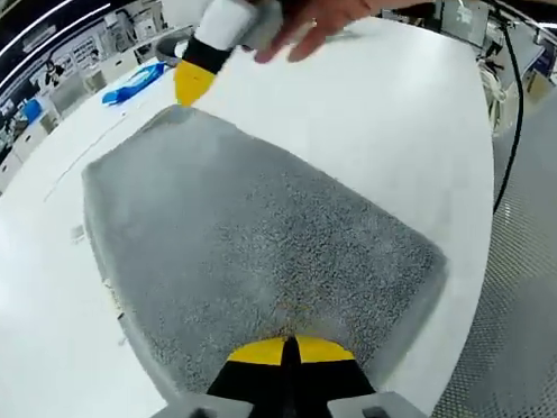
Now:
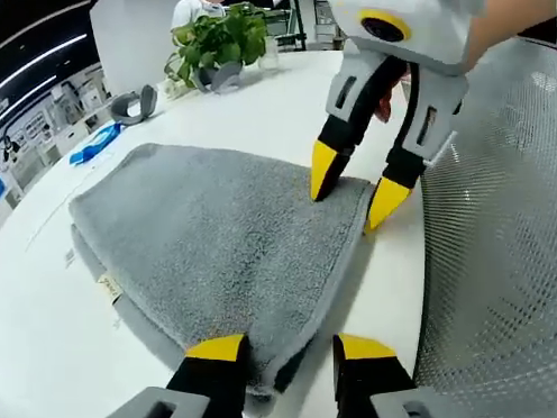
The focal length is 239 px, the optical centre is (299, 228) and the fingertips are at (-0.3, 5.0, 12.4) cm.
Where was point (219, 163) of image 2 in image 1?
[254, 156]
